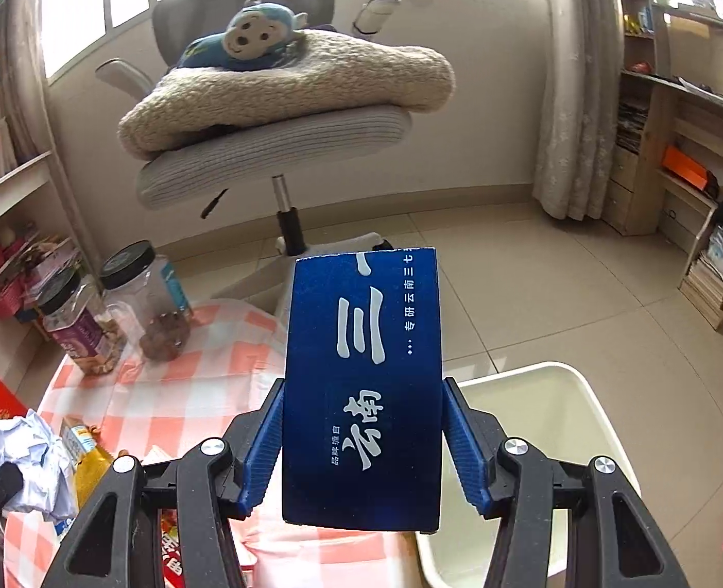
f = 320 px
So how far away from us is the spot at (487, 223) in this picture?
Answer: ~114.6 centimeters
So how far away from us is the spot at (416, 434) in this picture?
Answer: ~9.5 centimeters
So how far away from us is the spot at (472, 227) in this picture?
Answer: ~112.4 centimeters
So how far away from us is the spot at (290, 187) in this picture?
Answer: ~116.0 centimeters
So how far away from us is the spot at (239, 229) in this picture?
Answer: ~122.4 centimeters
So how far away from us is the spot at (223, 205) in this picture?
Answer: ~115.6 centimeters
